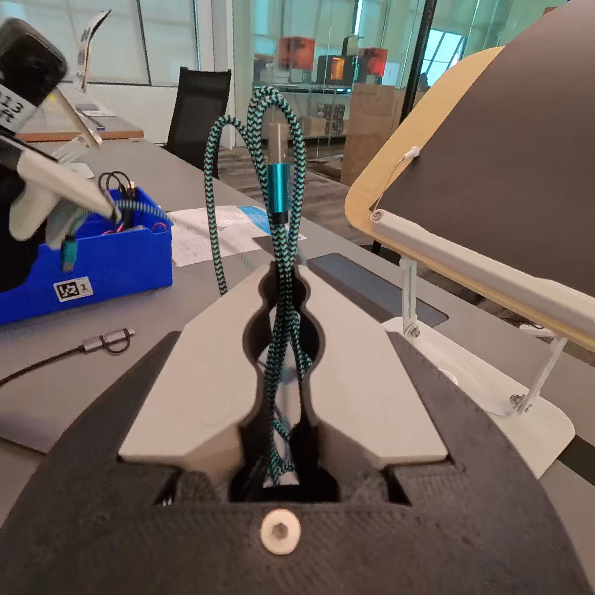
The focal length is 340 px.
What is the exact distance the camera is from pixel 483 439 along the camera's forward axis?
68 millimetres

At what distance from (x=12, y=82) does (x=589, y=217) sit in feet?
1.459

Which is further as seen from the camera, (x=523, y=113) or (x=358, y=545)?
(x=523, y=113)

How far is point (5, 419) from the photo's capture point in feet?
0.978

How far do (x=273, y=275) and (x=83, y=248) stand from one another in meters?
0.394

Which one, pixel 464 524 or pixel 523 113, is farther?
pixel 523 113

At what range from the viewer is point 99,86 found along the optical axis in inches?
160.65

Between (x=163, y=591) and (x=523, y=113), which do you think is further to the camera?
(x=523, y=113)

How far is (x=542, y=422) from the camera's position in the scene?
353mm

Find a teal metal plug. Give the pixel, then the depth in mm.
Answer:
[278,175], 121 mm

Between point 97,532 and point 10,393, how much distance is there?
0.387 metres

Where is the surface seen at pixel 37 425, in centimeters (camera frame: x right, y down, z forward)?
(-24.1, 11.9, 30.1)

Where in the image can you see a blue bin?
(79,275)

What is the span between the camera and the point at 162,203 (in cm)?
87.1

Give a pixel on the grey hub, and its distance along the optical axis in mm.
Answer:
[18, 434], 288 mm

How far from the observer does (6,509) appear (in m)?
0.245

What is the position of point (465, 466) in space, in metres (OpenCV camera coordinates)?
(0.031, 0.031, 0.063)

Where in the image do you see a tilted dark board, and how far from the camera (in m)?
[557, 158], 0.277 m

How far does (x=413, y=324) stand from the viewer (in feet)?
1.403

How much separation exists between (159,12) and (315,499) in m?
5.688

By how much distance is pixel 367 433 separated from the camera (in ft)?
0.223
